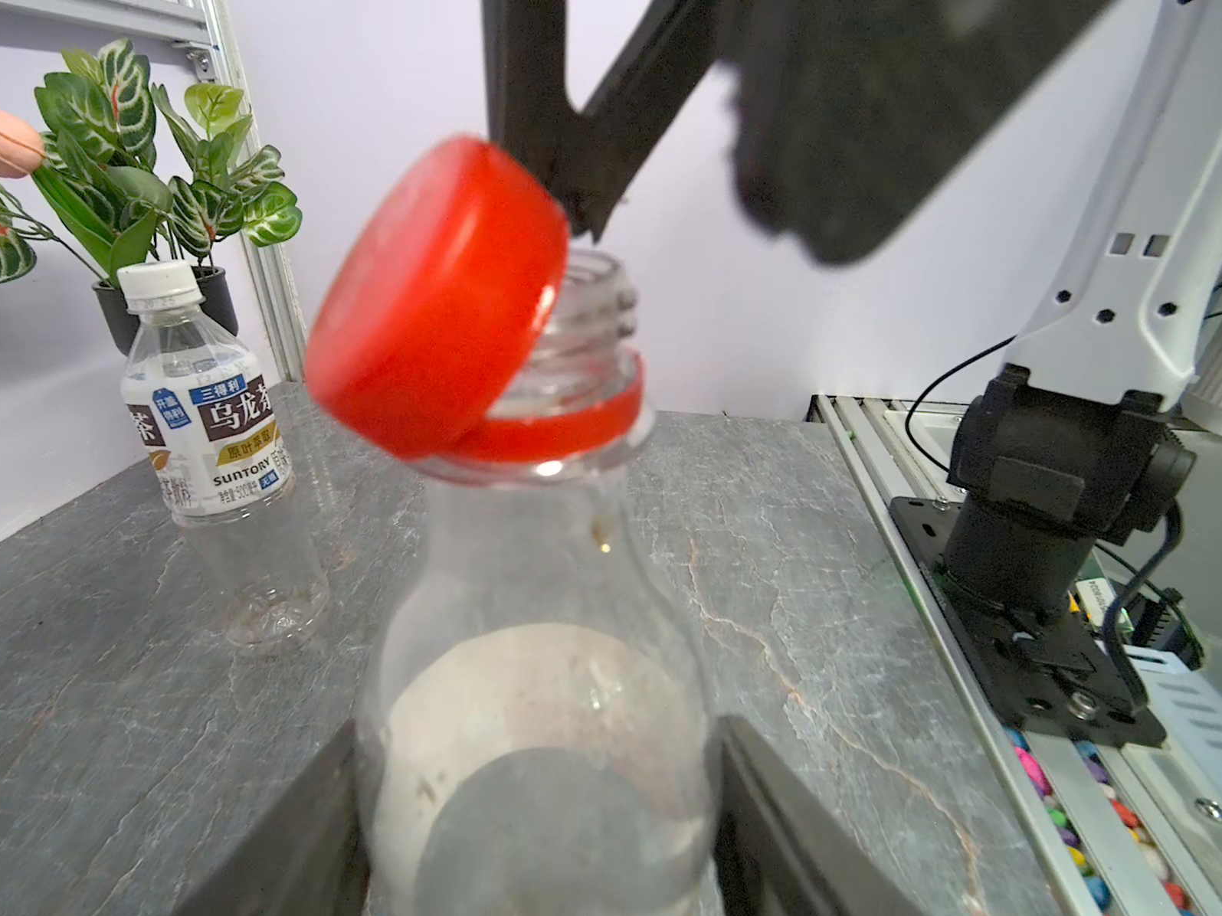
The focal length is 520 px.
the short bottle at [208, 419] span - 22 cm
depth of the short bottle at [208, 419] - 25 cm
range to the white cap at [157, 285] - 23 cm
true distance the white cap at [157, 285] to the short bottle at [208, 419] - 6 cm
